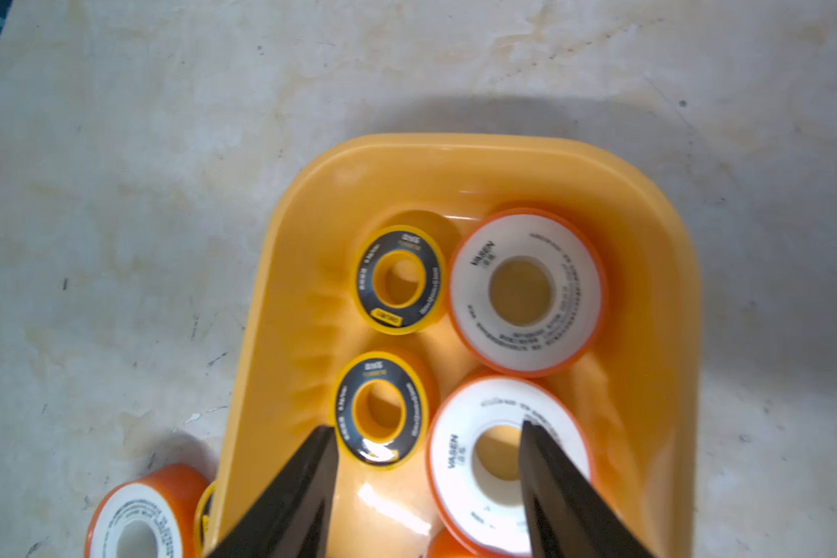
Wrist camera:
Question: How far in the gripper's pointing direction does the black-and-yellow roll near (401, 266) lie beyond the fingertips in cm? A rough figure will do. Answer in JSON.
Answer: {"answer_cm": 10}

Question: Where's the white-faced roll near (528, 328) relative to the claw, left or right? Answer in JSON.
Answer: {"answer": "right"}

Question: If I want the jaws centered on the orange-rimmed roll near (141, 524) vertically in the wrist view, how far up or down do I go in cm? A rough figure will do. Answer in JSON. Use signs: + is down.
Answer: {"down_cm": 13}

Question: How far ahead, along the approach direction, is the orange-rimmed roll near (141, 524) from the gripper fingers in cm? A rough figure will do. Answer in JSON.
Answer: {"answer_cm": 4}

